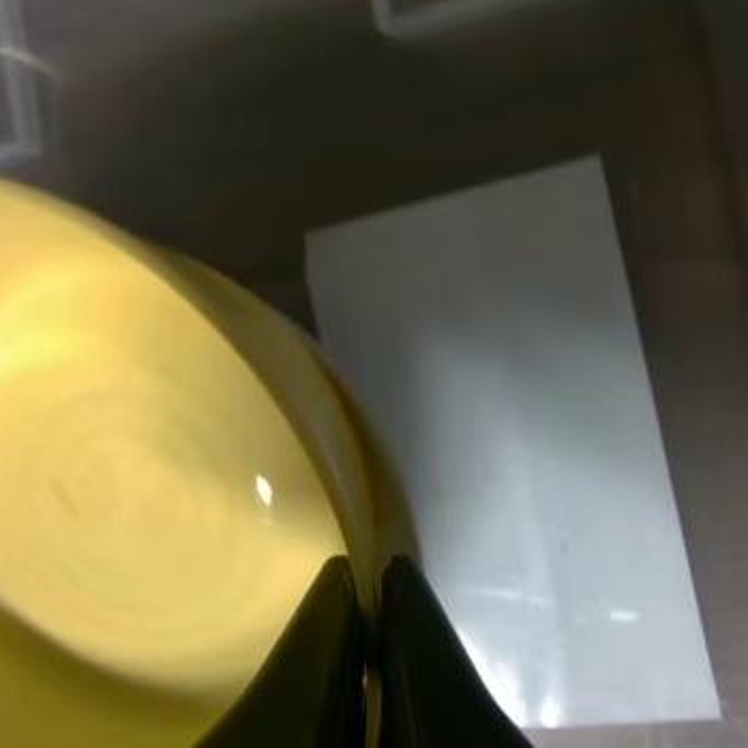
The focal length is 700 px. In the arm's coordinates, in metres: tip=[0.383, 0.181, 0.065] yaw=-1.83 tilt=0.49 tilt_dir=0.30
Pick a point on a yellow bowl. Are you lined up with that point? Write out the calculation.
Yellow bowl: pixel (31, 494)
Spot straight below the gripper: (448, 505)
Gap right in the picture ≈ -0.086 m
Gap up in the picture ≈ 0.004 m
Picture right, in the arm's axes = (cos(yaw), sin(yaw)) = (cos(-1.83), sin(-1.83)) = (-0.256, -0.967)
Picture up, in the arm's axes = (-sin(yaw), cos(yaw)) = (0.967, -0.256)
Move = gap right * picture right + gap up * picture up = -0.086 * (-0.256, -0.967) + 0.004 * (0.967, -0.256) = (0.026, 0.082) m
New position = tip + move = (0.383, 0.181) + (0.026, 0.082) = (0.409, 0.263) m
Length of the move = sqrt(0.026^2 + 0.082^2) = 0.086 m
Lined up (within 0.02 m)? 0.086 >= 0.02, so no
